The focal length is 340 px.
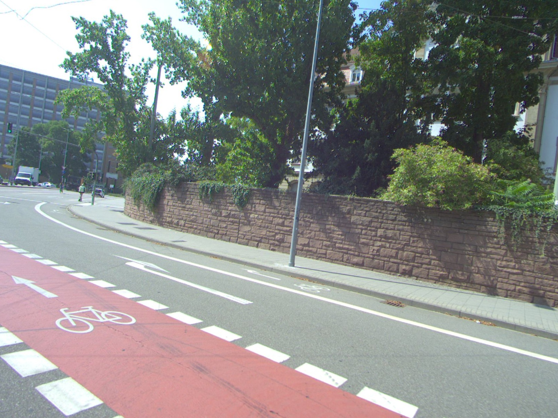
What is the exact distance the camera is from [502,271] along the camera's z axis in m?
9.21

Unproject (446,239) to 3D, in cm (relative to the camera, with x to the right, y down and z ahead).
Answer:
(505, 90, 1012)

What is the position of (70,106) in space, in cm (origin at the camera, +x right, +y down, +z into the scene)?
(-1682, -796, 2899)

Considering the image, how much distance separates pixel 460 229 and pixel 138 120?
107 ft

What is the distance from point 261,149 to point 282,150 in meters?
1.17

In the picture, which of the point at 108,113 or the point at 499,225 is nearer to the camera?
the point at 499,225

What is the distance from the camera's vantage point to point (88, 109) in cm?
2978

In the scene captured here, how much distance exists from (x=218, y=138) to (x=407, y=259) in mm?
26928

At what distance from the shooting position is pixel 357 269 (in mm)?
11095

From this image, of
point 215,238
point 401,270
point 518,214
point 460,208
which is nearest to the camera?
point 518,214

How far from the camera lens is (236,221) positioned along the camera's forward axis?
15.0 meters

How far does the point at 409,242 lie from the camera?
35.1 feet

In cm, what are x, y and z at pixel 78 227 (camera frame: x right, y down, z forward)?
(-822, 76, 1462)

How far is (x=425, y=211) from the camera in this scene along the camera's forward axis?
10495 millimetres

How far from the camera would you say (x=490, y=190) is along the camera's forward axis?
10664 mm

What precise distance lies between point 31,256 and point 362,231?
29.7ft

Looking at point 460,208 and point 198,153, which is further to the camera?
point 198,153

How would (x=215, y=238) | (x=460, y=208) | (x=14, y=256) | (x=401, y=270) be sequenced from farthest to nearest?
(x=215, y=238) > (x=401, y=270) > (x=460, y=208) > (x=14, y=256)

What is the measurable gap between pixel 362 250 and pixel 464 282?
3232 mm

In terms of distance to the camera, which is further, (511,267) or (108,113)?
(108,113)

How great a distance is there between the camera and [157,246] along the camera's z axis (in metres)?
12.2

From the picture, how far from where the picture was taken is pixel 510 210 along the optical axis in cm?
919

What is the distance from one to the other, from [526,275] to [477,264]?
119 cm
